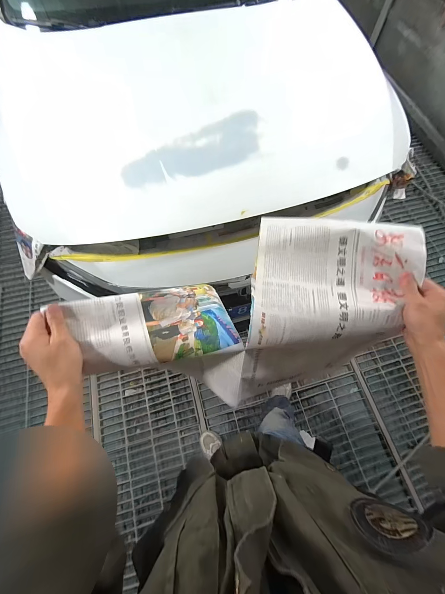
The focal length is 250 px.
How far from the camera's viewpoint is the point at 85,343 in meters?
0.369

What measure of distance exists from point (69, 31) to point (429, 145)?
247.5cm

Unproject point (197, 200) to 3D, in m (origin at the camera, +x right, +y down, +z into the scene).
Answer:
(-0.081, -0.309, 0.802)

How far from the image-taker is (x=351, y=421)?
1.356 meters

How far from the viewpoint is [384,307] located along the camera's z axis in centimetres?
40.3

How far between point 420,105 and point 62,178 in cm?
262.4

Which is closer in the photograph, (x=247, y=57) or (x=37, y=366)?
(x=37, y=366)

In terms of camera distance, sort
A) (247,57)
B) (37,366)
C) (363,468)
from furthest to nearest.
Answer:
(363,468) > (247,57) > (37,366)

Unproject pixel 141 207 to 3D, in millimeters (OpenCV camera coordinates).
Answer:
(-258, -282, 793)

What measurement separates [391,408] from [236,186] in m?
1.431

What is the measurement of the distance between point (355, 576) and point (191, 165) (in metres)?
0.896

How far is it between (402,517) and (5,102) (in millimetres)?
1501

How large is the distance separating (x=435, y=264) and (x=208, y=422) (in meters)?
1.751

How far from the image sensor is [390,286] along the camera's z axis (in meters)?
0.422

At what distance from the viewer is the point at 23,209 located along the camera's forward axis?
833 mm

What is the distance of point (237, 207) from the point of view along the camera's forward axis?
810mm

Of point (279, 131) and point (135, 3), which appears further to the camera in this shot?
point (135, 3)

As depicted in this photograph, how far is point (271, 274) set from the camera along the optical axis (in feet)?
1.402

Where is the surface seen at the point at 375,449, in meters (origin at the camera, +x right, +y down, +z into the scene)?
(0.802, 0.798, 1.309)

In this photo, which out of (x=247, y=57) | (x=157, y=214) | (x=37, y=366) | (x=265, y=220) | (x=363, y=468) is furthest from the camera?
(x=363, y=468)

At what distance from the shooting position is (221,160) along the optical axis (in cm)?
80.6

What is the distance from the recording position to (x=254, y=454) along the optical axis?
0.479m

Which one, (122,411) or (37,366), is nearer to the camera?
(37,366)
